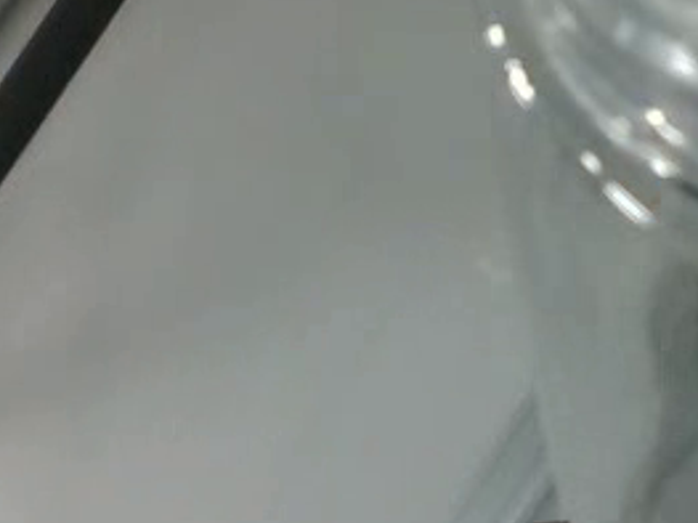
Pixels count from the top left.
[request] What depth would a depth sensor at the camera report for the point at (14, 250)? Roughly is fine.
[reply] 5 ft
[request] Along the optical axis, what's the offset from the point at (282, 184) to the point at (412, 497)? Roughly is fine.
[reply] -1 ft
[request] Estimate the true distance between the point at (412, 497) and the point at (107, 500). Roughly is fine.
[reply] 1 ft
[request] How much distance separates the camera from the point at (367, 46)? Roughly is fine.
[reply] 5 ft
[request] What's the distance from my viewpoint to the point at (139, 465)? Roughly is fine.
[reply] 4 ft
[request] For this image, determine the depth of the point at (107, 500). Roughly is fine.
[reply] 4 ft
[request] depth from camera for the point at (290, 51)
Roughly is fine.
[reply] 5 ft
